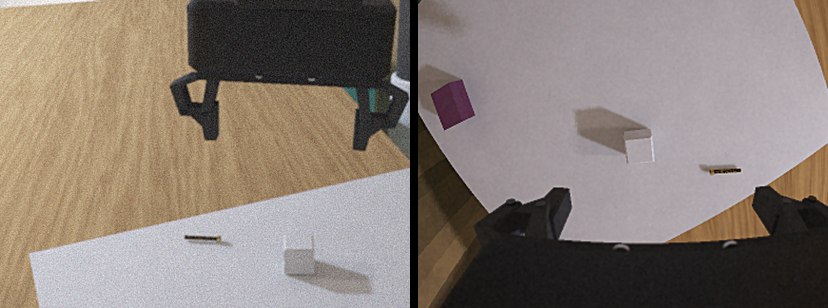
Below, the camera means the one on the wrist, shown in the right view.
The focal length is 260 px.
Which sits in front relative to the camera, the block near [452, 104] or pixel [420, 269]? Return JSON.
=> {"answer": "block near [452, 104]"}
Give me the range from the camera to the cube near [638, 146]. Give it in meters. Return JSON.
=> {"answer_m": 0.21}
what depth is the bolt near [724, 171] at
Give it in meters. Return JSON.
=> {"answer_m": 0.23}
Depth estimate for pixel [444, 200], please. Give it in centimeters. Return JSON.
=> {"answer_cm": 54}
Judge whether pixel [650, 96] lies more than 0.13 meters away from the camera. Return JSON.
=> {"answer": true}
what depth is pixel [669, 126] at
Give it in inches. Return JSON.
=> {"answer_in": 9}
